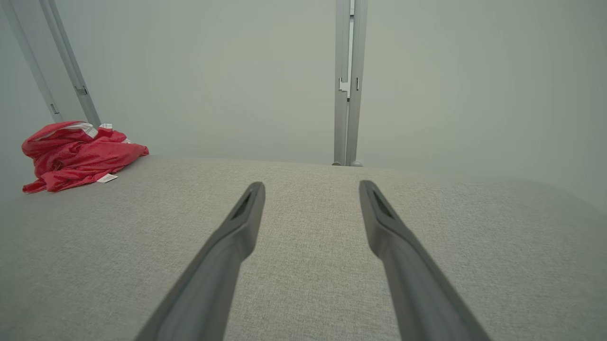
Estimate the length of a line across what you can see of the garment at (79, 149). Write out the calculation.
Physical span ≈ 12.4 cm
Edge pixels: (73, 121), (88, 182)
Span in the image = √((88 − 73)² + (182 − 121)²) = 63 px
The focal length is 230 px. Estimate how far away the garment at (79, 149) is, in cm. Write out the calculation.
Distance from the camera = focal length × physical span ÷ span in the image = 230 × 12.4 ÷ 63 = 45.3 cm
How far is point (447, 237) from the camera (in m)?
0.281
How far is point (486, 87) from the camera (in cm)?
59.9
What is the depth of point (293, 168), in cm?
47.0
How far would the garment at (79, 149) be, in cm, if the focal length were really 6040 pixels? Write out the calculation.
Distance from the camera = focal length × physical span ÷ span in the image = 6040 × 12.4 ÷ 63 = 1188.8 cm
